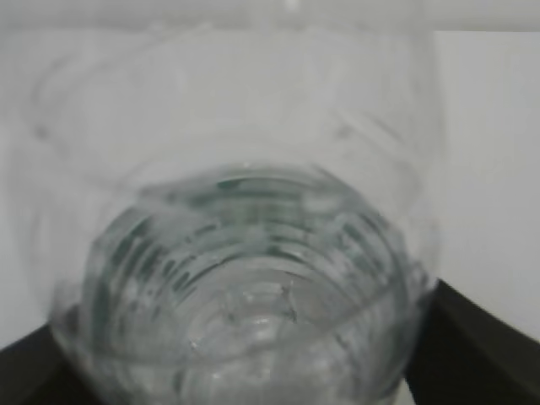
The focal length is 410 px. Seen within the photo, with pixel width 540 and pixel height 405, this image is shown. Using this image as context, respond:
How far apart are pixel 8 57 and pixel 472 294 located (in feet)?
1.221

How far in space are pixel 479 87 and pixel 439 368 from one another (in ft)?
0.846

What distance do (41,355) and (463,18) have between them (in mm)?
391

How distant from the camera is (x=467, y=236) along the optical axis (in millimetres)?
198

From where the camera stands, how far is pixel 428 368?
9.4cm

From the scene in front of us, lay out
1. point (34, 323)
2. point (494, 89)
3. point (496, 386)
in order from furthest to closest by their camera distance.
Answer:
point (494, 89) > point (34, 323) > point (496, 386)

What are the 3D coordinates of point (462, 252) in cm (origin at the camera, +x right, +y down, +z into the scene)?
(8.7, 3.0, 19.1)

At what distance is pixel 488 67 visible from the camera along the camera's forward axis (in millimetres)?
314

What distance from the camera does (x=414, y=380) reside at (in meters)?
0.102

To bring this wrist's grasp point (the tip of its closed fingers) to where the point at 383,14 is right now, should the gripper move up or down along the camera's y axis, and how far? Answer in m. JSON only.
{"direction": "up", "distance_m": 0.174}

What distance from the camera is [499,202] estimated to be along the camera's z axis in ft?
0.699

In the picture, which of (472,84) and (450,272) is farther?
(472,84)

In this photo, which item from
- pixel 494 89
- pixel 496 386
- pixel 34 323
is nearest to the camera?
pixel 496 386

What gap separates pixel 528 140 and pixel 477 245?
3.83 inches

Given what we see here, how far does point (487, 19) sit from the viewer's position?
35.5 cm

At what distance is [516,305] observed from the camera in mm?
171

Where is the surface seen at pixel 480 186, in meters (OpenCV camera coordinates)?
(0.111, -0.001, 0.222)

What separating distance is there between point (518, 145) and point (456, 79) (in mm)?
78

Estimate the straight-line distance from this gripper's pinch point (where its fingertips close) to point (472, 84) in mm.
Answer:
247

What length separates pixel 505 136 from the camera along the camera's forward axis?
0.830 feet

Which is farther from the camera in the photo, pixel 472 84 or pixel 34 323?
pixel 472 84

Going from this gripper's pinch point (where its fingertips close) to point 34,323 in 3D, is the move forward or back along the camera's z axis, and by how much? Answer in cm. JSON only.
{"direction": "forward", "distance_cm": 5.1}

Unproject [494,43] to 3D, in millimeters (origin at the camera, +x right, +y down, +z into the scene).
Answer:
(183, -118, 343)

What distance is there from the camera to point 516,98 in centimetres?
28.3

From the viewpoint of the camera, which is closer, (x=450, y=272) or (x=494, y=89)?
(x=450, y=272)

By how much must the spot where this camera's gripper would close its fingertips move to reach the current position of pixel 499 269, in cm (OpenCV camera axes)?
(10.1, 1.1, 6.3)

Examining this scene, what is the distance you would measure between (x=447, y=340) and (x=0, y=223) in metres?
0.233
